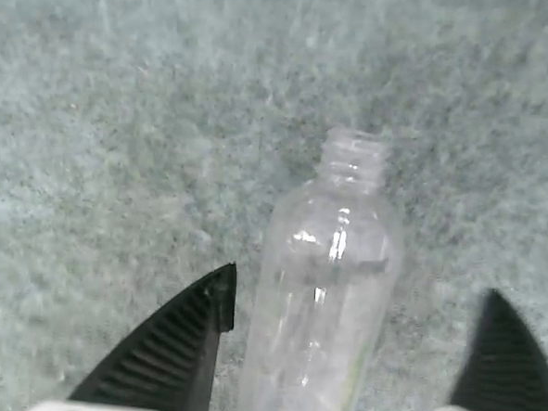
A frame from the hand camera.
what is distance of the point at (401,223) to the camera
The camera is 6.0 in from the point at (401,223).

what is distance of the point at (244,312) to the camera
The camera is 6.5 in from the point at (244,312).

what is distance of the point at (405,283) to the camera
The camera is 6.4 in from the point at (405,283).

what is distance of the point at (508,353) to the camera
The camera is 3.6 in from the point at (508,353).

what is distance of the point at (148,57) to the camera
The camera is 5.3 in from the point at (148,57).

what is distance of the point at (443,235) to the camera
The camera is 6.1 in from the point at (443,235).

